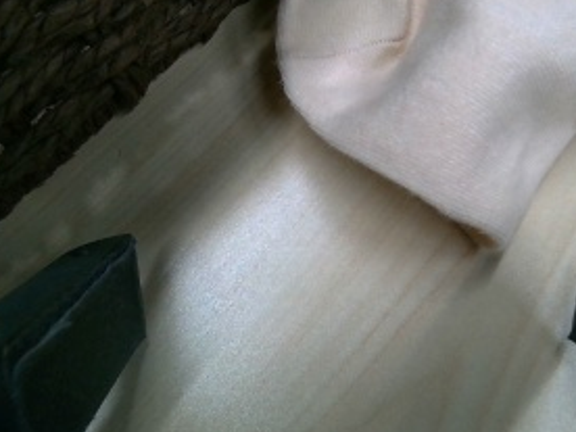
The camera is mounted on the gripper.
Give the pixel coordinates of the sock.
[456, 86]

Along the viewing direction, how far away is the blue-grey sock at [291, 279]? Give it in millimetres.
I'd need a view that shows the blue-grey sock, and this one doesn't.

